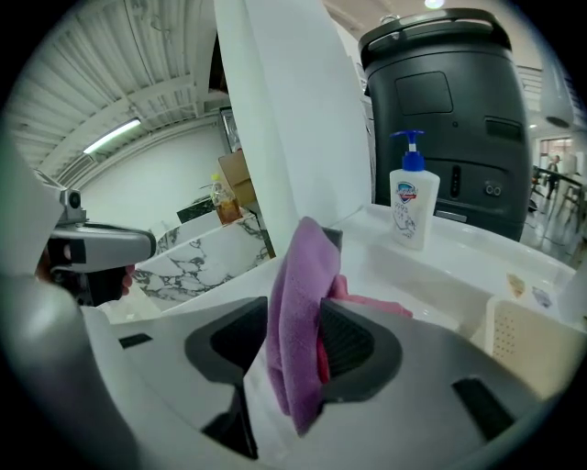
What is the true 3D distance from the spot at <169, 221> to the spot at <267, 266>?
=> about 395.8 centimeters
Compare the depth of the spot at <251, 226> and the spot at <297, 174>; which is closer to the camera?
=> the spot at <297, 174>
Give an estimate of the distance between the spot at <297, 174> and the spot at <251, 226>.
=> about 28.8 centimeters
What distance is the spot at <267, 266> from the camera at?
=> about 19.9 centimeters
